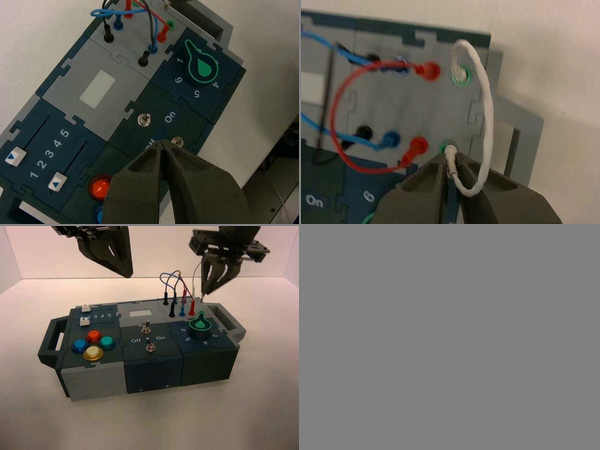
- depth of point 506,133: 264 millimetres
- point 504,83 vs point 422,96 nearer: point 422,96
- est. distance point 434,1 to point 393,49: 104 millimetres
